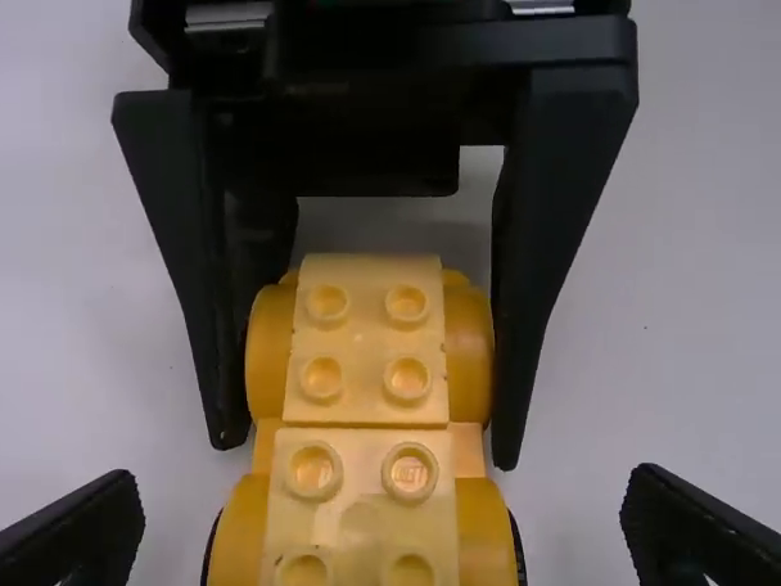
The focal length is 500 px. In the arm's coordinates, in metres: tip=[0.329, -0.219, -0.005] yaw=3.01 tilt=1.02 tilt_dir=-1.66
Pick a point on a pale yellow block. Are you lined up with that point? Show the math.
Pale yellow block: at (360, 540)
Spot straight below the gripper: (383, 495)
Error right in the picture: about -0.004 m
Error up in the picture: about -0.009 m
Picture right, in the arm's axes = (cos(yaw), sin(yaw)) = (cos(3.01), sin(3.01)) = (-0.991, 0.131)
Picture up, in the arm's axes = (-sin(yaw), cos(yaw)) = (-0.131, -0.991)
Move = error right * picture right + error up * picture up = -0.004 * (-0.991, 0.131) + (-0.009) * (-0.131, -0.991) = (0.005, 0.008) m
Target = tip + move = (0.329, -0.219) + (0.005, 0.008) = (0.334, -0.211) m
Length of the move = sqrt(0.005^2 + 0.008^2) = 0.009 m
Lined up (within 0.02 m)? 0.009 < 0.02, so yes
